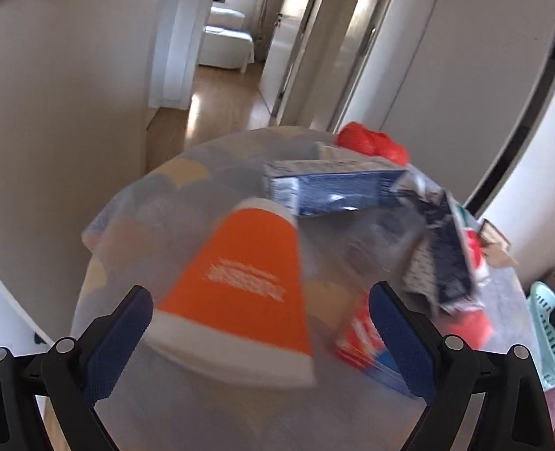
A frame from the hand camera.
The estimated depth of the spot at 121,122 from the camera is 0.75 metres.
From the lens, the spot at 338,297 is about 0.22 metres away.
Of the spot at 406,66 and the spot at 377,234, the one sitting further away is the spot at 406,66.
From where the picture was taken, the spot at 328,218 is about 0.29 metres away.
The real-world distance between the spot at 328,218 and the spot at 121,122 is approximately 0.81 metres.
